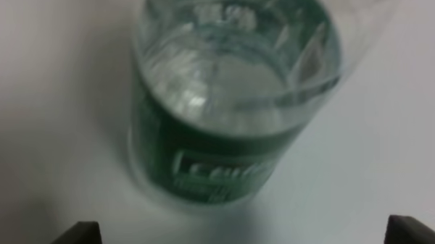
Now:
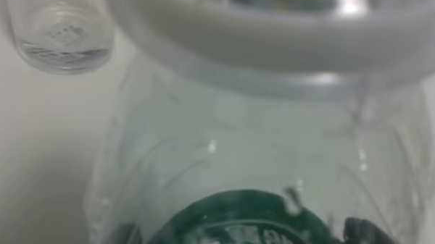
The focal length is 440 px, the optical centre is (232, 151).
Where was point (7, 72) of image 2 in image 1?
out of view
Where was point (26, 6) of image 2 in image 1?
out of view
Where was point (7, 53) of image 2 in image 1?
out of view
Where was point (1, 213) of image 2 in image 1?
[81, 24]
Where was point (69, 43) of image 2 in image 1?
out of view
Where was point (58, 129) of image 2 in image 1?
out of view
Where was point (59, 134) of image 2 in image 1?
out of view
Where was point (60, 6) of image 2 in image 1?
out of view
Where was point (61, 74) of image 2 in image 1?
out of view
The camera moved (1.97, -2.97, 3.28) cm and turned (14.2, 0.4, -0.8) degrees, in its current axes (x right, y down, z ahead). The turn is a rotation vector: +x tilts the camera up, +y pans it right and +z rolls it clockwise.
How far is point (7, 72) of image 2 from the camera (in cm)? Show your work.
In image 1: out of view, so can't triangulate
Depth ≈ 21.1 cm
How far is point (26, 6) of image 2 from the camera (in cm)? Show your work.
In image 1: out of view, so can't triangulate
Depth ≈ 21.0 cm
